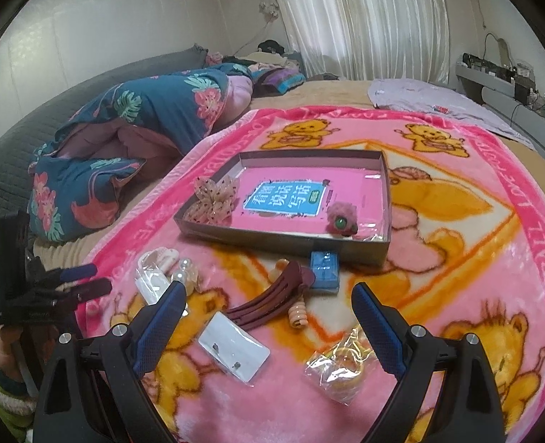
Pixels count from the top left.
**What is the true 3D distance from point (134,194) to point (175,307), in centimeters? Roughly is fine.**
61 centimeters

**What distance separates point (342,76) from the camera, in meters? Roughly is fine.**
2.14 meters

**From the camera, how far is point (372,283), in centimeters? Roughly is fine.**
21 centimeters

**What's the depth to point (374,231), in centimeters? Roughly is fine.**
26 centimeters

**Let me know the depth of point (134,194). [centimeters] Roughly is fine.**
57 centimeters

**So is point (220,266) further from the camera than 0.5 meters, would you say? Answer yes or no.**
no

